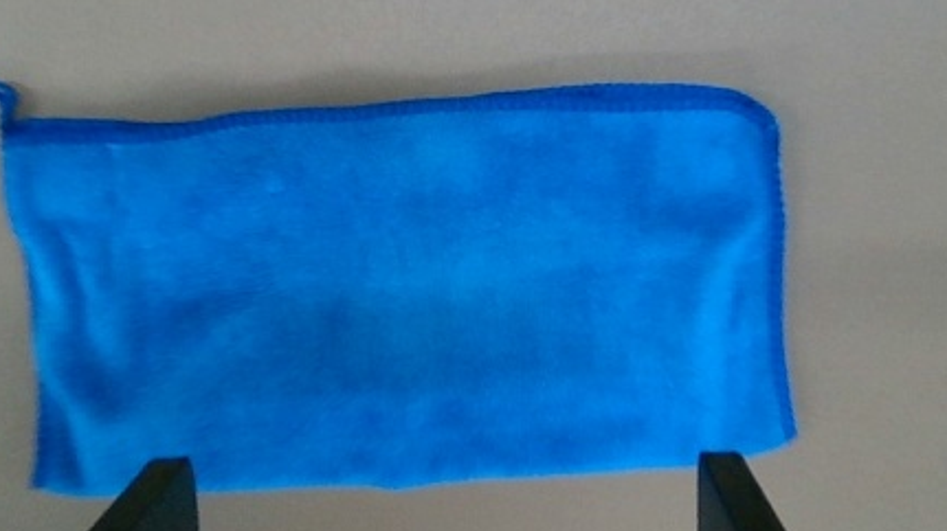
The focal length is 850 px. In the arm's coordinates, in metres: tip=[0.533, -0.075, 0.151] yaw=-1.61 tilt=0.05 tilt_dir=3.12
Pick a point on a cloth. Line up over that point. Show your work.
Cloth: at (506, 284)
Spot straight below the gripper: (470, 255)
Error right in the picture ≈ 0.013 m
Error up in the picture ≈ -0.011 m
Picture right, in the arm's axes = (cos(yaw), sin(yaw)) = (cos(-1.61), sin(-1.61)) = (-0.039, -0.999)
Picture up, in the arm's axes = (-sin(yaw), cos(yaw)) = (0.999, -0.039)
Move = error right × picture right + error up × picture up = 0.013 × (-0.039, -0.999) + (-0.011) × (0.999, -0.039) = (-0.011, -0.013) m
Target = tip + move = (0.533, -0.075) + (-0.011, -0.013) = (0.522, -0.088) m
Length of the move = √((-0.011)² + (-0.013)²) = 0.017 m
Lined up to begin with (within 0.02 m)? 0.017 < 0.02, so yes
